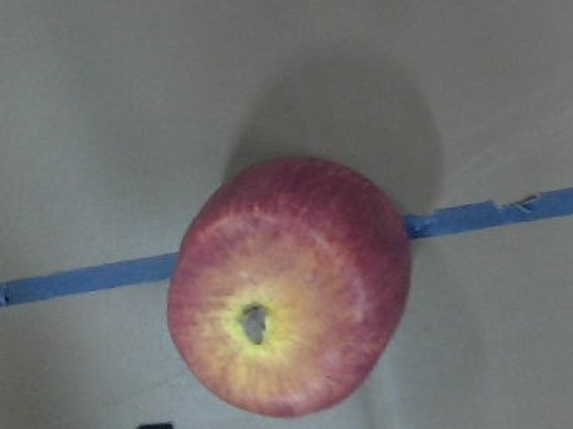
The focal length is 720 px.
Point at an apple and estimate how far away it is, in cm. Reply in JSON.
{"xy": [291, 277], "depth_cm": 19.9}
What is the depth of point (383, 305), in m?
0.20
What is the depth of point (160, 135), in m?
0.25
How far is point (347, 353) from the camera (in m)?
0.20
